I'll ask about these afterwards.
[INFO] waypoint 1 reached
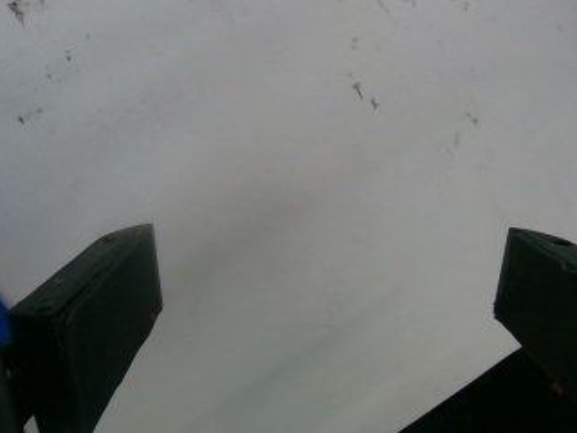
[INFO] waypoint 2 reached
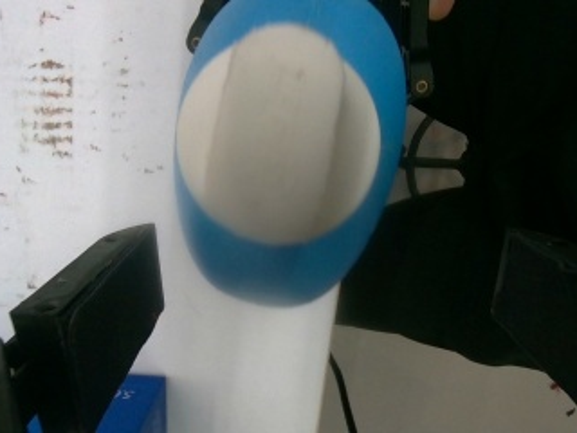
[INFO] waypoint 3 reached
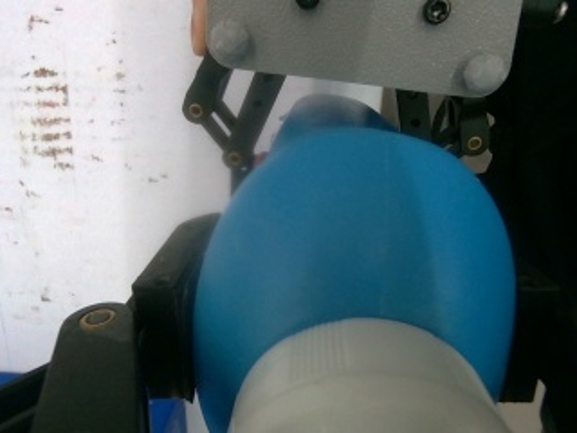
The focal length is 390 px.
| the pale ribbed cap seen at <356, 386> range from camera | 4.8 centimetres |
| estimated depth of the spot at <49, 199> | 30.4 centimetres |
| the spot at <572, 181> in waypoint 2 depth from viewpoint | 34.3 centimetres |
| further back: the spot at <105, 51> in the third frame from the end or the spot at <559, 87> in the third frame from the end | the spot at <559, 87> in the third frame from the end |
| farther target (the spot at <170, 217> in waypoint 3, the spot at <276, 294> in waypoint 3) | the spot at <170, 217> in waypoint 3 |
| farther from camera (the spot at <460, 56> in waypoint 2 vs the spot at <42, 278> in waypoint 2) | the spot at <460, 56> in waypoint 2 |
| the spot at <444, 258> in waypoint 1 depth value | 19.9 centimetres |
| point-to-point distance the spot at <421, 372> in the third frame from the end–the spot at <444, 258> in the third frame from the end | 6.1 centimetres |
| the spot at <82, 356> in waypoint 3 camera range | 6.2 centimetres |
